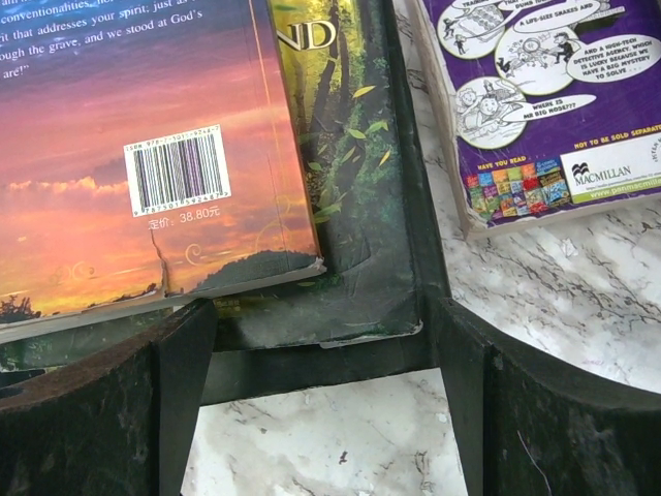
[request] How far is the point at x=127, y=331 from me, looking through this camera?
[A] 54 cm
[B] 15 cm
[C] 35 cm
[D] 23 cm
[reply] [B]
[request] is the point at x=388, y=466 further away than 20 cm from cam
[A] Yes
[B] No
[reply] [A]
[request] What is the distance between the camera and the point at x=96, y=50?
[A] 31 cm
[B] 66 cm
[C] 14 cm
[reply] [C]
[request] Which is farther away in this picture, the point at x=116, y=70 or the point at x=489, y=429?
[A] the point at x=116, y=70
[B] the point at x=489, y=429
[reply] [A]
